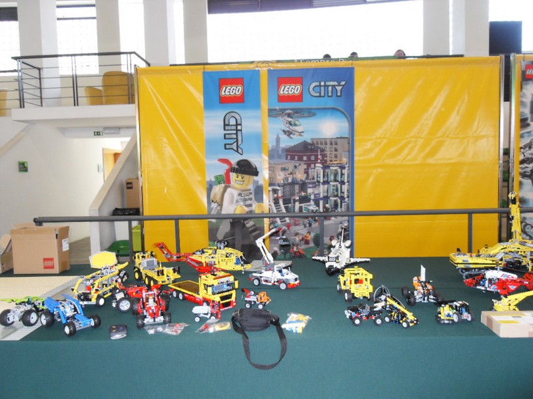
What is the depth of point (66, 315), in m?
1.72
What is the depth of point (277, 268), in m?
2.41
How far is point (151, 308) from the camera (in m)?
1.93
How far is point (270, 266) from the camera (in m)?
2.41
